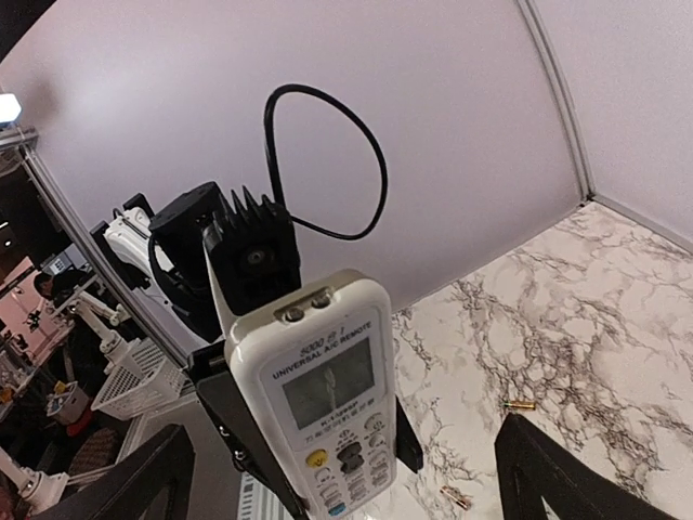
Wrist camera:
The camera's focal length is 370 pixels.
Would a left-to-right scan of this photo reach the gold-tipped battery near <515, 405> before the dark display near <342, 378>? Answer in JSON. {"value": "no"}
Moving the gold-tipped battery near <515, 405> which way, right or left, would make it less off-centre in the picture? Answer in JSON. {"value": "left"}
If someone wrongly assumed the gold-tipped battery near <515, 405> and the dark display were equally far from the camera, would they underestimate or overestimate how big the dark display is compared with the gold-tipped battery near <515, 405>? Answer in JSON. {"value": "overestimate"}
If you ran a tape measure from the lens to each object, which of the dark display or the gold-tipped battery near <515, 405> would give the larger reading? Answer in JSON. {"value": "the gold-tipped battery"}
